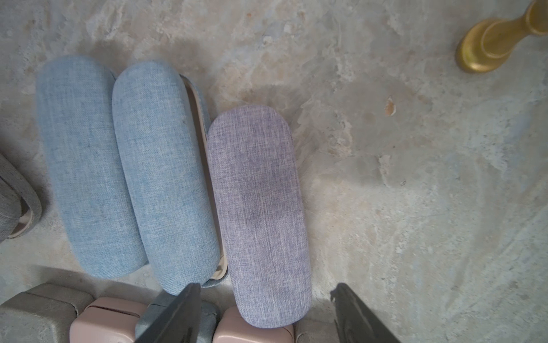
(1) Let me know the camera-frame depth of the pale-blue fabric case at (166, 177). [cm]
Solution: 13.3
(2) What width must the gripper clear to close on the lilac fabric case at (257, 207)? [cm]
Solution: 6.0
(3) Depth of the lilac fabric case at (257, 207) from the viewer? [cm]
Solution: 13.1
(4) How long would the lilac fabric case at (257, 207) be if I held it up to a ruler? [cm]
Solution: 15.5
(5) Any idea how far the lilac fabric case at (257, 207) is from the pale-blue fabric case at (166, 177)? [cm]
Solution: 6.6
